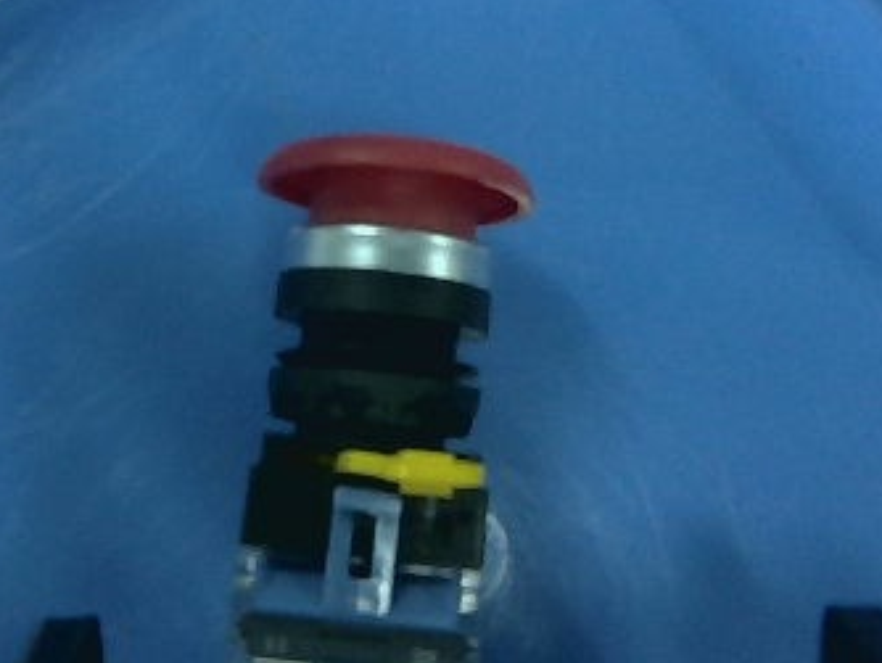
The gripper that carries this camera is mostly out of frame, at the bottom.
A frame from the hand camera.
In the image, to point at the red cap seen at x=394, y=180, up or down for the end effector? Up.
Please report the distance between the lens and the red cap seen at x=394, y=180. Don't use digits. Sixteen centimetres.
